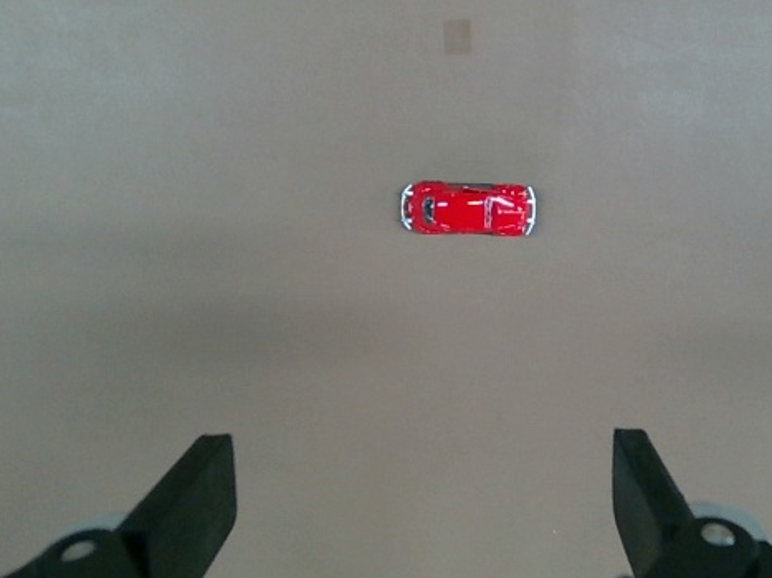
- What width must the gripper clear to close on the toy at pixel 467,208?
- 4.3cm, roughly.
